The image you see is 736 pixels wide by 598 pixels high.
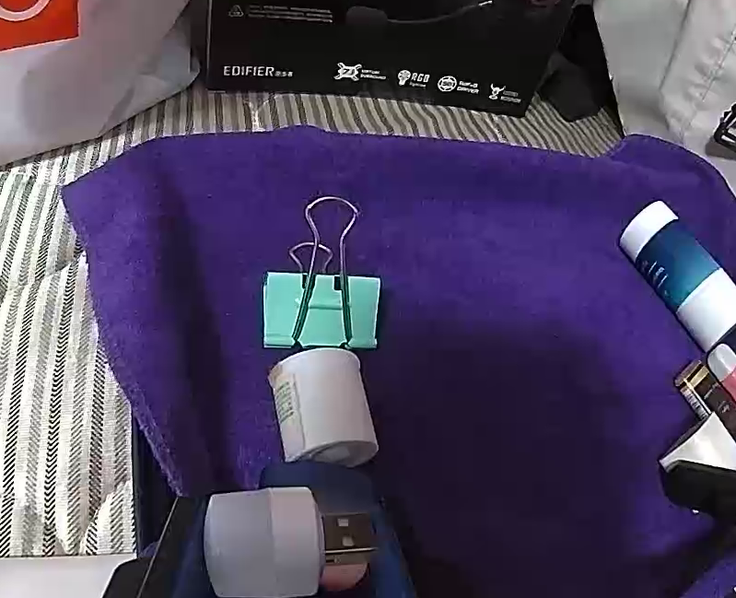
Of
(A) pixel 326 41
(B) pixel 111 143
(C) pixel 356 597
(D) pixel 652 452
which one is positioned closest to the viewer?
(C) pixel 356 597

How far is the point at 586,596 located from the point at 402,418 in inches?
3.71

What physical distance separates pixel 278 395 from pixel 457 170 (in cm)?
14.4

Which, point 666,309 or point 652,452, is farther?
point 666,309

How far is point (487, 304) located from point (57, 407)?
17.7 cm

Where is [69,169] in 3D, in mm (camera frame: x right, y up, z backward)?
(-145, 69, -249)

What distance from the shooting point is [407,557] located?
9.4 centimetres

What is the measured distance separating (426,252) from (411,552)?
0.170m

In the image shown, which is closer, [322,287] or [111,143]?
[322,287]

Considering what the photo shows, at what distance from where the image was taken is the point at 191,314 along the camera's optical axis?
0.193m

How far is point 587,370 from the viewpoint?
0.232 meters

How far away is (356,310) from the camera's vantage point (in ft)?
0.679

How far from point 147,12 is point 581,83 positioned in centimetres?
30.8

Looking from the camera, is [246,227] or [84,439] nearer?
[84,439]

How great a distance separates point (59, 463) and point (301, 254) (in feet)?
0.414

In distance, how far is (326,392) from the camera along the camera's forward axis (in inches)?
6.57

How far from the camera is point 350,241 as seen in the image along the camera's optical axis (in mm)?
244

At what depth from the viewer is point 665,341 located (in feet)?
0.845

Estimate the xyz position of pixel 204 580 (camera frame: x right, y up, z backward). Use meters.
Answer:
(-0.030, -0.053, -0.094)

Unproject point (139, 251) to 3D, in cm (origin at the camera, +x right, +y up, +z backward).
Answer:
(-7.7, 1.8, -18.0)

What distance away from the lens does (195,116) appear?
0.291 meters

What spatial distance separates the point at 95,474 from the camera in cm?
16.4

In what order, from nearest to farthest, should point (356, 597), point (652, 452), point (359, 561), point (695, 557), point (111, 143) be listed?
point (359, 561), point (356, 597), point (695, 557), point (652, 452), point (111, 143)
